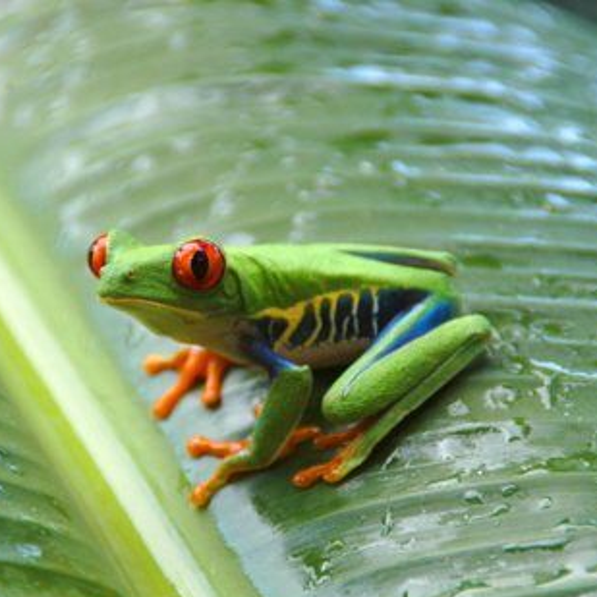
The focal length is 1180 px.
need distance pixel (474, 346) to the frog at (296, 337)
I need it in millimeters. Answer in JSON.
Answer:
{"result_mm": 25}
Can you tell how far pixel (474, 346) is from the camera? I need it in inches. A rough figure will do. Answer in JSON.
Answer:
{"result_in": 6}
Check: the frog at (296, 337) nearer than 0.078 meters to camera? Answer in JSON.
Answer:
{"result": false}
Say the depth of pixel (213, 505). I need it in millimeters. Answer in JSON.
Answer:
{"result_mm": 148}
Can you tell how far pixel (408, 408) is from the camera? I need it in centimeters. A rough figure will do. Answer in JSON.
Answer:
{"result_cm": 15}
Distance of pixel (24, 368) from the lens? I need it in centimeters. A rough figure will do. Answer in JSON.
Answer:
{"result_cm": 16}
